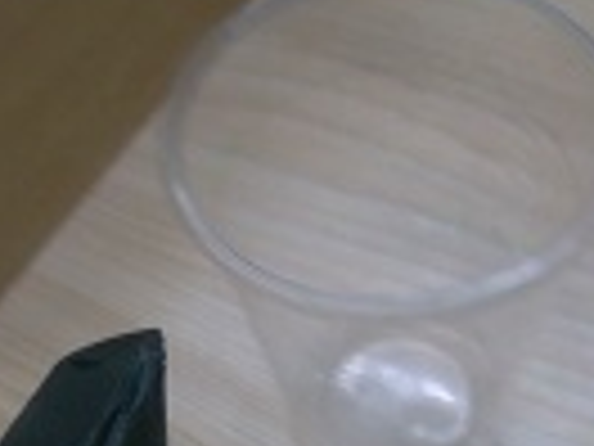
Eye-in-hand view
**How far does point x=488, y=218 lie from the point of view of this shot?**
Maybe 0.25 m.

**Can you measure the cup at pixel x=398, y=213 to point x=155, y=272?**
0.06 m

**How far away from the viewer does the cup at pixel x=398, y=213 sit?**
0.26 m from the camera.

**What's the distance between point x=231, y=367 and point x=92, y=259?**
About 0.05 m apart.

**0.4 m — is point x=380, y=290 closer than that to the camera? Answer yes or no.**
Yes.

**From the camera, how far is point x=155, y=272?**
Point x=155, y=272 sits about 0.25 m away.

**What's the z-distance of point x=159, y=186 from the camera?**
Its depth is about 0.27 m.

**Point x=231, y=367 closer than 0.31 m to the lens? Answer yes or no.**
Yes.

